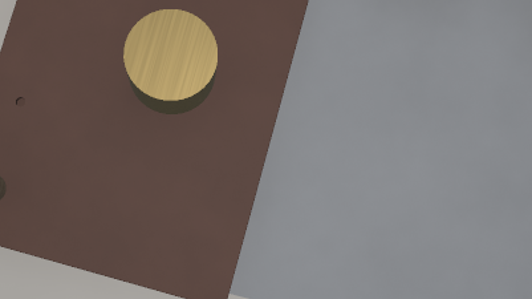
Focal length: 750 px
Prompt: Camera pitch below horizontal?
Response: approx. 78°

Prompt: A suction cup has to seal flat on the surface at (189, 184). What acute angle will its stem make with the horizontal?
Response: approx. 90°

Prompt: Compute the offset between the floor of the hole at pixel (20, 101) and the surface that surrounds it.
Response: approx. 3 mm

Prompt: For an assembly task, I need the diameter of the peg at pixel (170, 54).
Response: approx. 52 mm

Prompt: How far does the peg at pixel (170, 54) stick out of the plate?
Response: approx. 34 mm

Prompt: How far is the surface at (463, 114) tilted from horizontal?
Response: approx. 0°

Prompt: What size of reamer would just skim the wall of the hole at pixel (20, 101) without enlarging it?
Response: approx. 6 mm

